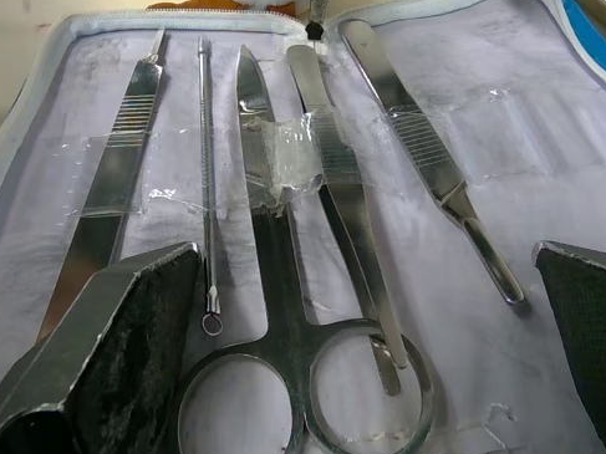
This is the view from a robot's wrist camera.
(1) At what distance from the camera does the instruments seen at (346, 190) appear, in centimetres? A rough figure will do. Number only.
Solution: 11
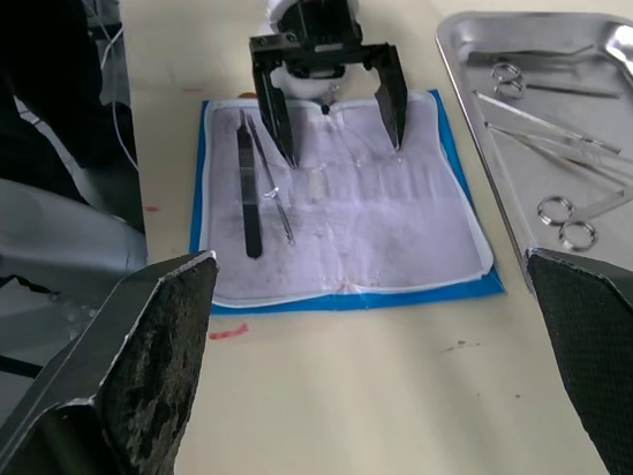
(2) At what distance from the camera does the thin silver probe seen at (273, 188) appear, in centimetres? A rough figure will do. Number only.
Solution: 29
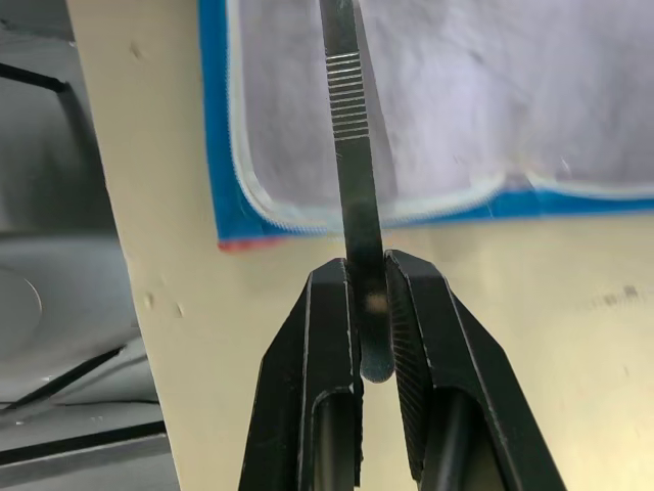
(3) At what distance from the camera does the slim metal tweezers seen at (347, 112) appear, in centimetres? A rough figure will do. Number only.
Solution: 11
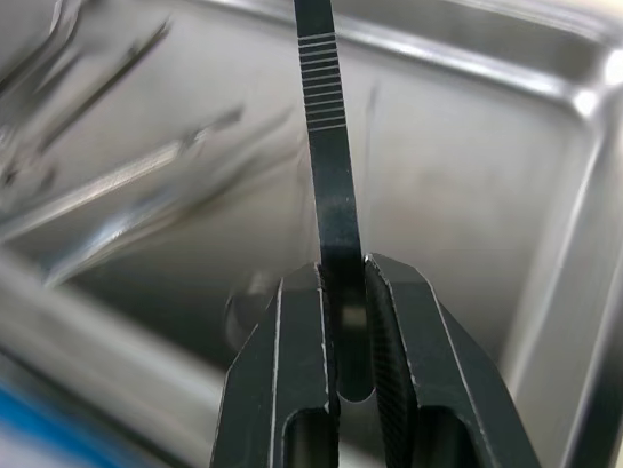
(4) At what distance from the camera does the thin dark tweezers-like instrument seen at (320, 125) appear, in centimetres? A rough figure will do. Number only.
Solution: 10
